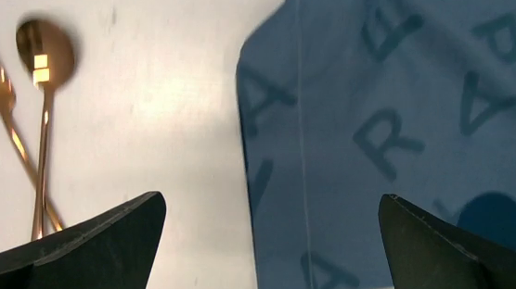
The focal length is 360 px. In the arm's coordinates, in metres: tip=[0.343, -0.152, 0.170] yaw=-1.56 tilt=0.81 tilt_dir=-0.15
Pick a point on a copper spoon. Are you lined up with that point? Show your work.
Copper spoon: pixel (45, 50)
Spot straight below the gripper: (247, 161)
Gap right in the image ≈ -0.144 m
Gap up in the image ≈ 0.083 m
Image right, in the arm's axes = (cos(yaw), sin(yaw)) = (cos(-1.56), sin(-1.56)) = (0.011, -1.000)
Image up, in the arm's axes = (-sin(yaw), cos(yaw)) = (1.000, 0.011)
Move = gap right * image right + gap up * image up = -0.144 * (0.011, -1.000) + 0.083 * (1.000, 0.011) = (0.081, 0.145) m
New position = tip + move = (0.343, -0.152) + (0.081, 0.145) = (0.424, -0.007) m
Length of the move = sqrt(0.081^2 + 0.145^2) = 0.166 m
Lined up (within 0.02 m)? 0.166 >= 0.02, so no
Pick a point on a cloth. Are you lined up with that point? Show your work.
Cloth: pixel (415, 71)
Spot straight below the gripper: (247, 161)
Gap right in the image ≈ 0.145 m
Gap up in the image ≈ 0.077 m
Image right, in the arm's axes = (cos(yaw), sin(yaw)) = (cos(-1.56), sin(-1.56)) = (0.011, -1.000)
Image up, in the arm's axes = (-sin(yaw), cos(yaw)) = (1.000, 0.011)
Move = gap right * image right + gap up * image up = 0.145 * (0.011, -1.000) + 0.077 * (1.000, 0.011) = (0.079, -0.144) m
New position = tip + move = (0.343, -0.152) + (0.079, -0.144) = (0.422, -0.296) m
Length of the move = sqrt(0.079^2 + (-0.144)^2) = 0.164 m
Lined up (within 0.02 m)? 0.164 >= 0.02, so no
